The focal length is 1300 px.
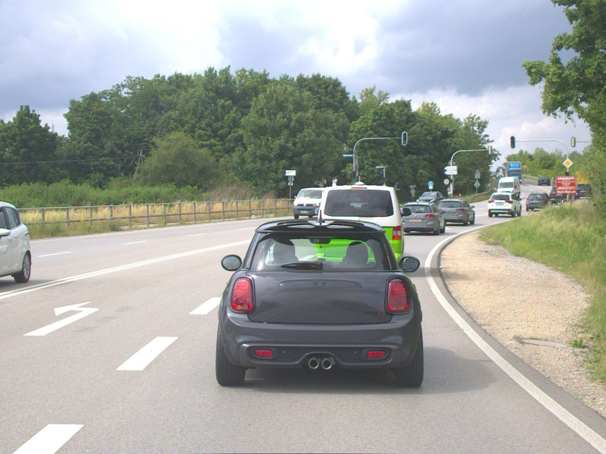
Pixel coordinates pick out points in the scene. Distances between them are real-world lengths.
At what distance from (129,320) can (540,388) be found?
729 cm

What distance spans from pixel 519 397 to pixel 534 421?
3.72 feet

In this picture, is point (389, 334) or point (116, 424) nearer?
point (116, 424)

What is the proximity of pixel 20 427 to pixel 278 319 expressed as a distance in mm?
2225

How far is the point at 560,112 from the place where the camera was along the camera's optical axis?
26.8m

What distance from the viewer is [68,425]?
8986mm

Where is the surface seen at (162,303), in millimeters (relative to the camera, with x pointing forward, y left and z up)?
(19693, 2131, -1161)

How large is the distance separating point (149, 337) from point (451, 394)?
16.8 ft

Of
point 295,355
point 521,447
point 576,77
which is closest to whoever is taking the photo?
point 521,447

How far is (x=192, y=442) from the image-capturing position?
841cm

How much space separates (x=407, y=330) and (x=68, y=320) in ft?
25.4

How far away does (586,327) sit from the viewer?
58.9 feet

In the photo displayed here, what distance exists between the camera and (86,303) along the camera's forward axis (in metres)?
19.2

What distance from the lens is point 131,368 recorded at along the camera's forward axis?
39.9ft

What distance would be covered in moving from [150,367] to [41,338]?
9.39ft

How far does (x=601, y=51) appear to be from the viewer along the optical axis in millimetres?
25805

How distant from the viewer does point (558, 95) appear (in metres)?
26.7

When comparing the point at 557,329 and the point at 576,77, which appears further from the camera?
the point at 576,77

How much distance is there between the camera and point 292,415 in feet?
31.4

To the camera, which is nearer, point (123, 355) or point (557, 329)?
point (123, 355)

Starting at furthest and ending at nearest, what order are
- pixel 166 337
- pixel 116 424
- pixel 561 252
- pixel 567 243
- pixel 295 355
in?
pixel 567 243, pixel 561 252, pixel 166 337, pixel 295 355, pixel 116 424

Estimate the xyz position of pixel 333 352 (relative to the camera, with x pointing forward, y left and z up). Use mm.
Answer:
(10037, -239, -960)

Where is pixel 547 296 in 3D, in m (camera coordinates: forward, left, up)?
(24.04, -4.50, -1.27)
